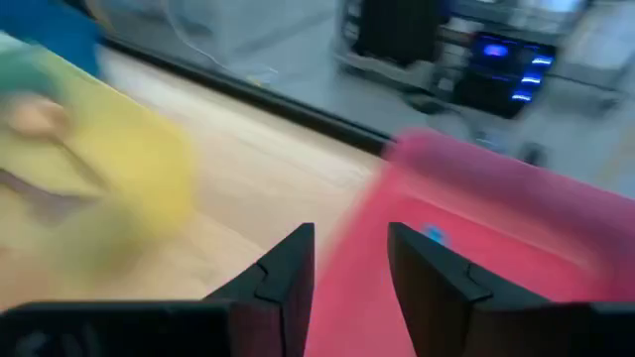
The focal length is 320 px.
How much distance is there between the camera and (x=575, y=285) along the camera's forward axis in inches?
9.58

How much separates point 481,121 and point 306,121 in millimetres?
2094

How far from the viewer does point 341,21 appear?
246.4cm

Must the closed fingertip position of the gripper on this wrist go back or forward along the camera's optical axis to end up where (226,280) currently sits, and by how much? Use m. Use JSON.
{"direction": "forward", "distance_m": 0.120}

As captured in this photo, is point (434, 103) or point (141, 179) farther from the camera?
point (434, 103)

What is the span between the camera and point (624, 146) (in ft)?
6.82

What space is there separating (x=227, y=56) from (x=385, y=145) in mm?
2499

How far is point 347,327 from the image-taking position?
0.682 feet

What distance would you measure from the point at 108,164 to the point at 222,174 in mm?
108

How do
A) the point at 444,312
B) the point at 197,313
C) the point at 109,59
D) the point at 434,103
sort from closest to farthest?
the point at 197,313 < the point at 444,312 < the point at 109,59 < the point at 434,103

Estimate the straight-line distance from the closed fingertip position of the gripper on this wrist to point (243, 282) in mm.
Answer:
52

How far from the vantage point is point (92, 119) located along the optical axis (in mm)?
330

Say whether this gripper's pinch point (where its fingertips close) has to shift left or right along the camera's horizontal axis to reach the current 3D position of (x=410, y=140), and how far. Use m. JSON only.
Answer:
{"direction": "right", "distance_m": 0.064}

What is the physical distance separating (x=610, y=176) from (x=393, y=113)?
1303 millimetres

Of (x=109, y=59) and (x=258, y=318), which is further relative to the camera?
(x=109, y=59)

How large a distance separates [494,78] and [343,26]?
1150 mm

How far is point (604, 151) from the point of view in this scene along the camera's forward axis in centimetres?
201.7

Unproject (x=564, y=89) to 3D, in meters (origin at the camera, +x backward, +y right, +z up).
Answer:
(-2.620, 2.029, 0.746)

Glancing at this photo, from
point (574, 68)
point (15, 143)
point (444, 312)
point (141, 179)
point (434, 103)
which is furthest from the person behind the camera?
point (574, 68)

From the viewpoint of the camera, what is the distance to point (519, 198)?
253mm

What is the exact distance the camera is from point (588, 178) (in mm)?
1792

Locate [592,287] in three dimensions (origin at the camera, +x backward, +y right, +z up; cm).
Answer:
(-23.9, 20.7, -8.2)

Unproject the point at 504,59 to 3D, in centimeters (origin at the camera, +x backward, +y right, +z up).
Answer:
(-200.8, 117.4, 76.0)

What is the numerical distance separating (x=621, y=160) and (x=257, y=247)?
8.467 ft

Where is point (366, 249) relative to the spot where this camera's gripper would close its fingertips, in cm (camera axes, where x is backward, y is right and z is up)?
(-14.2, 2.6, -3.6)

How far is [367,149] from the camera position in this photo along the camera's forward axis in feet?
1.15

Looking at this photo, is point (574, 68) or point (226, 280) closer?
point (226, 280)
